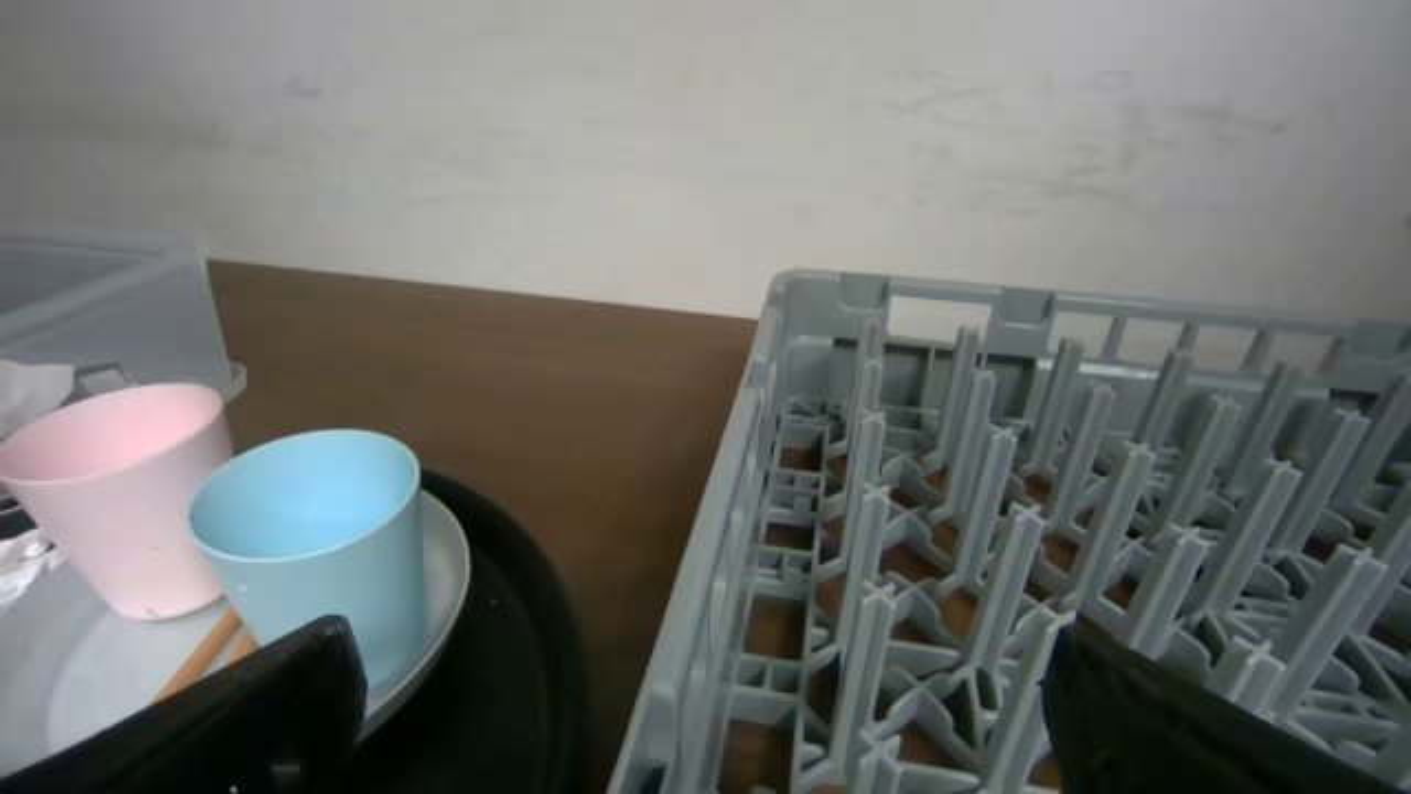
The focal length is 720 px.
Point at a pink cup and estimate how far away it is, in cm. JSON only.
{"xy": [139, 466], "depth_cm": 26.8}
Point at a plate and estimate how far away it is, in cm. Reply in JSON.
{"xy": [91, 660], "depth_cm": 29.4}
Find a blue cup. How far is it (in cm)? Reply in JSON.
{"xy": [305, 510], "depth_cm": 28.9}
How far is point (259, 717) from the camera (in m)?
0.07
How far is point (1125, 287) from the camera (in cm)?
55.4
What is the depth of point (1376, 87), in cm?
46.3
